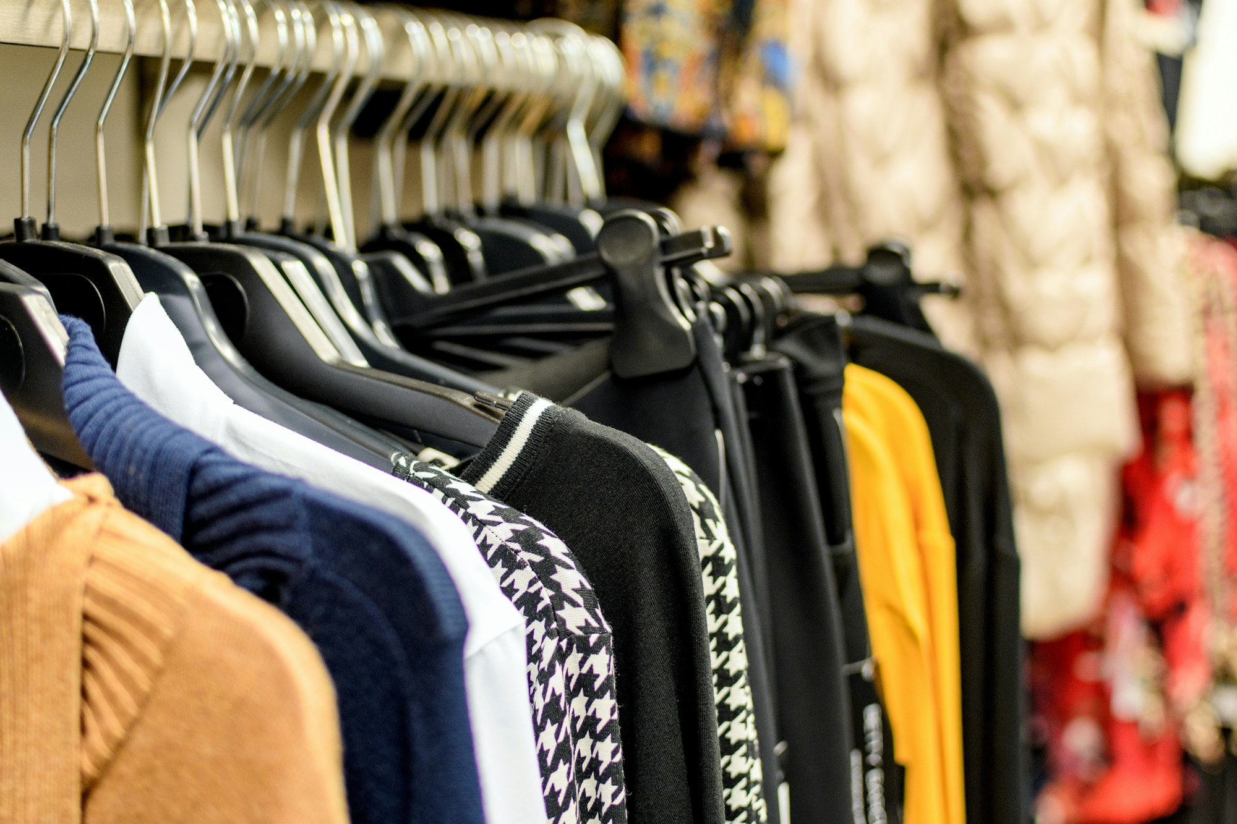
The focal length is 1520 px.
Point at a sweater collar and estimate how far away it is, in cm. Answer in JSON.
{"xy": [127, 437], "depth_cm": 72.9}
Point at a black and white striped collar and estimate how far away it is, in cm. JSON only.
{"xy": [513, 444], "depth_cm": 85.8}
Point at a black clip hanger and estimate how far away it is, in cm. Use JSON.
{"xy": [549, 280], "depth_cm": 106.6}
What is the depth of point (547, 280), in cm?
106.7
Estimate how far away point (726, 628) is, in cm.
91.8
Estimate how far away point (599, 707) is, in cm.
81.4
